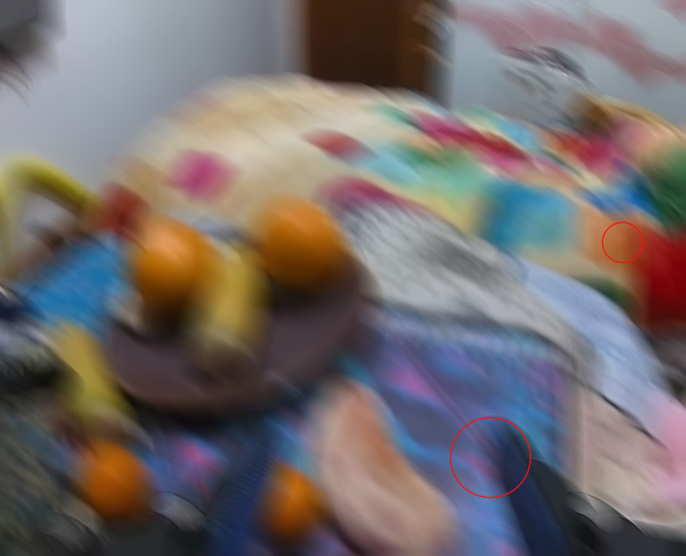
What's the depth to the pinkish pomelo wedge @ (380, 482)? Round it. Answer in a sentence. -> The pinkish pomelo wedge @ (380, 482) sits about 16 cm away.
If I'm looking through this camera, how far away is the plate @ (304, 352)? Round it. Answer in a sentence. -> It's roughly 23 cm from the lens.
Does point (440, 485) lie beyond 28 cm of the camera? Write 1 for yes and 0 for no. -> 0
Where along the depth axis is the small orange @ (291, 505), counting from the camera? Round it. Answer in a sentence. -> Its depth is about 14 cm.
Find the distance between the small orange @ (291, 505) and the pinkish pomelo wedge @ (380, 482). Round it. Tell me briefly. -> About 4 cm, straight-line.
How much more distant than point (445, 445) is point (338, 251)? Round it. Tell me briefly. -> 8 cm behind.
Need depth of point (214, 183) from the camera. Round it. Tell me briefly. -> Somewhere near 60 cm.
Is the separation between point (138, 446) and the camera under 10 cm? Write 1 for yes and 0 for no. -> 0
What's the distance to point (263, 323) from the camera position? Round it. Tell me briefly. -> Approximately 27 cm.
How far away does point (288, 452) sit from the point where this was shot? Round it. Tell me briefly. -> Somewhere near 19 cm.
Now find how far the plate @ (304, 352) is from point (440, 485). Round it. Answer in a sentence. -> I get 11 cm.
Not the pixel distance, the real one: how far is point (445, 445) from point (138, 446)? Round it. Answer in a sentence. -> They're about 17 cm apart.
